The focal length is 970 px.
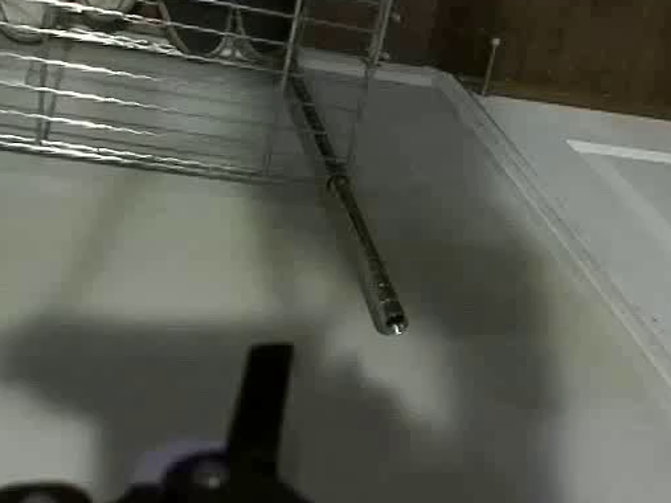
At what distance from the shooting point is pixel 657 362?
1.007 m

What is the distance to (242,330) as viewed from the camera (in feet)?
3.001

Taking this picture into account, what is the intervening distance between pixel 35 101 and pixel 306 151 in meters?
0.359

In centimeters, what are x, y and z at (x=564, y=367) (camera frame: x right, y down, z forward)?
(23.1, 11.7, 96.3)

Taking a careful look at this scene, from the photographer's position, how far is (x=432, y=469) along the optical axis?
2.547 feet

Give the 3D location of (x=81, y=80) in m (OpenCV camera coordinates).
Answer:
(-0.354, -0.239, 1.391)

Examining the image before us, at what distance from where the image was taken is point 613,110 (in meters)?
1.893

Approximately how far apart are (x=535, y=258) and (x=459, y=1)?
0.694 meters

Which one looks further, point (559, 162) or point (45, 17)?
point (559, 162)

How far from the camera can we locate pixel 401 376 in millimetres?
890

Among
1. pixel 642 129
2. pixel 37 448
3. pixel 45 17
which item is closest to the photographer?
pixel 37 448

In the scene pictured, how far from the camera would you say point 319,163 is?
3.996 ft

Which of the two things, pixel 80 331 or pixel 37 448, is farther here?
pixel 80 331

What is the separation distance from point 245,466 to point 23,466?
2.062 ft

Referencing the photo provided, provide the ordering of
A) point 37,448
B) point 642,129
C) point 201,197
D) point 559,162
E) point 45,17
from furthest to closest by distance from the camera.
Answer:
point 642,129, point 559,162, point 45,17, point 201,197, point 37,448

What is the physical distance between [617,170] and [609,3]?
0.384 m

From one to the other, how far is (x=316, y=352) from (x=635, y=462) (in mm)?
303

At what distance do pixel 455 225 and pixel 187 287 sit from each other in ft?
1.342

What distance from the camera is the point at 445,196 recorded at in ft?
4.326

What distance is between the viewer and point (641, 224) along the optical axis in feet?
4.540

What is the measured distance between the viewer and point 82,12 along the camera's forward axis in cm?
139.3

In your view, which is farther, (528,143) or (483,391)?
(528,143)

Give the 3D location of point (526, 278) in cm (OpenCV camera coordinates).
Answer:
(22.6, 3.2, 113.8)
